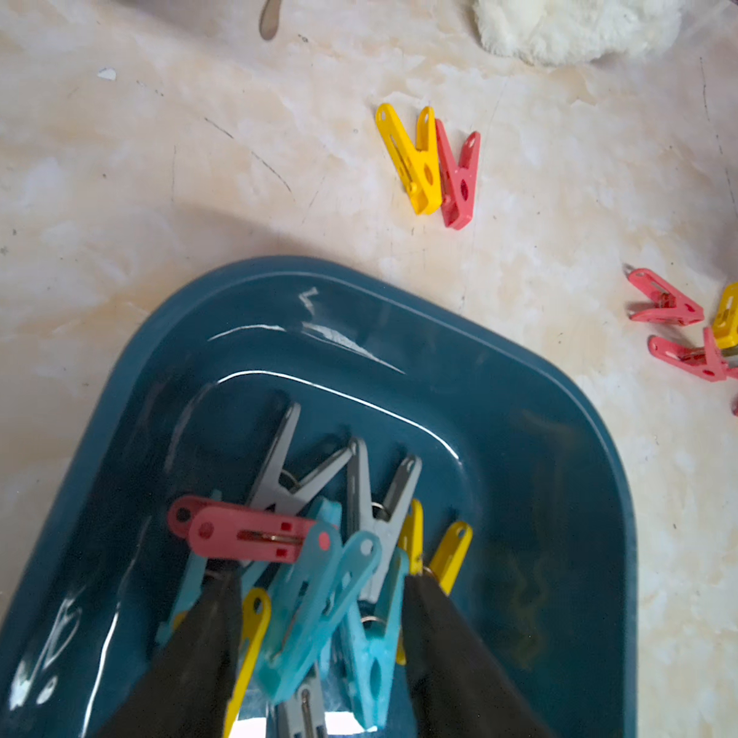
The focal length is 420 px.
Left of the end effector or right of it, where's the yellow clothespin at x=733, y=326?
right
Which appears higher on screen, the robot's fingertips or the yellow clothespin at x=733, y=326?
the yellow clothespin at x=733, y=326
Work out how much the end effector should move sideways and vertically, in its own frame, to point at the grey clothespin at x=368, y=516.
1.9 cm right and 3.1 cm down
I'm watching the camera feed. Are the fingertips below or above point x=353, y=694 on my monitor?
above
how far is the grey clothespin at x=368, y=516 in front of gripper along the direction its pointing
5.4 cm
